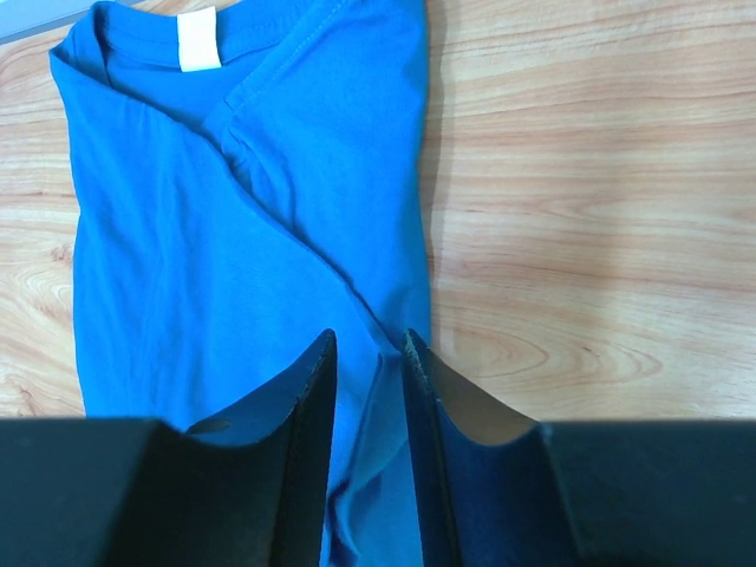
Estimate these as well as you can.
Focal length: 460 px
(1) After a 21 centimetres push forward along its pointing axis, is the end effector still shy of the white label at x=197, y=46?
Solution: no
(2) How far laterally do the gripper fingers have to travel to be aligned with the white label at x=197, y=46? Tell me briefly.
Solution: Roughly 7.6 centimetres left for the white label at x=197, y=46.
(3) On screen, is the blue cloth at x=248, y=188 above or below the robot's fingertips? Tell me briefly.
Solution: The blue cloth at x=248, y=188 appears above the robot's fingertips in the photo.
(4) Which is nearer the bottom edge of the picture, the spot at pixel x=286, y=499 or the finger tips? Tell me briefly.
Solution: The spot at pixel x=286, y=499 is nearer the bottom of the picture than the finger tips.
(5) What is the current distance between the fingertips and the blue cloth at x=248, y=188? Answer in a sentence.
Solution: That's about 9.0 centimetres.
